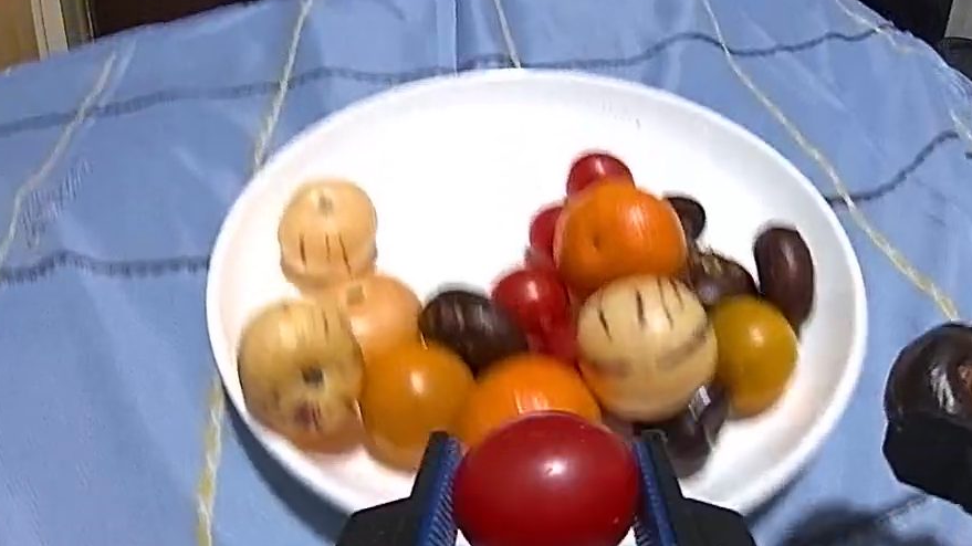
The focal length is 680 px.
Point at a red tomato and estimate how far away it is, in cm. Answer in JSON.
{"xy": [550, 487], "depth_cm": 10.2}
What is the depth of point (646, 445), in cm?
11.6
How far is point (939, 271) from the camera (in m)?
0.285
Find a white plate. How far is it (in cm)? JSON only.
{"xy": [457, 158], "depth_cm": 33.2}
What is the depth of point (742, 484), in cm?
19.4
